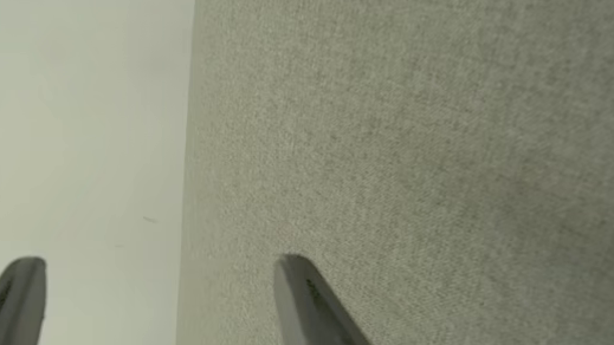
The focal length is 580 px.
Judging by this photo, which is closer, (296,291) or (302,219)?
(296,291)

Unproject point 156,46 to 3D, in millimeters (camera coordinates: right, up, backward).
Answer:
(-148, 126, -569)

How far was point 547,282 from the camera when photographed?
0.430 ft

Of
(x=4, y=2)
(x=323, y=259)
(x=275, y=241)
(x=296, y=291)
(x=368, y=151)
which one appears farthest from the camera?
(x=4, y=2)

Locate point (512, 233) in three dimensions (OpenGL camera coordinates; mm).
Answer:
(44, -14, -137)

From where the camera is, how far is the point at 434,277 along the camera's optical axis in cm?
15.9

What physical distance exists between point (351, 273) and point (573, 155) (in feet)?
0.274

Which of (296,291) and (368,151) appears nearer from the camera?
(296,291)

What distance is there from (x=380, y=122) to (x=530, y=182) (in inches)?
2.09

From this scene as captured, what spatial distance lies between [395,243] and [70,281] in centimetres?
55.8

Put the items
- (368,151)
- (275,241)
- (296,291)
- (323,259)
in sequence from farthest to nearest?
(275,241)
(323,259)
(368,151)
(296,291)

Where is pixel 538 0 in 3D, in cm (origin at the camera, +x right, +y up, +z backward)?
(4.5, 3.4, -12.9)

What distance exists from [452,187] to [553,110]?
1.26 inches

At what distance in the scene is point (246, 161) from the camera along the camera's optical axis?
11.29 inches

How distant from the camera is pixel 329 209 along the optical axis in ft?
0.664

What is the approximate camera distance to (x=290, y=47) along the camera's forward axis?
23.3 centimetres

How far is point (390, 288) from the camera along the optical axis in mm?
174

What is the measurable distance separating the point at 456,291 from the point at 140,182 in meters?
0.513

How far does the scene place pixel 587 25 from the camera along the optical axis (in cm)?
12.1

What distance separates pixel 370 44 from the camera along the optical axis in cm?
17.9

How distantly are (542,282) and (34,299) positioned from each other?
10.2 cm

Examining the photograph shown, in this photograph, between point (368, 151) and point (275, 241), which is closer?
point (368, 151)

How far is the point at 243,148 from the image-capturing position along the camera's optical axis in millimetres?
290
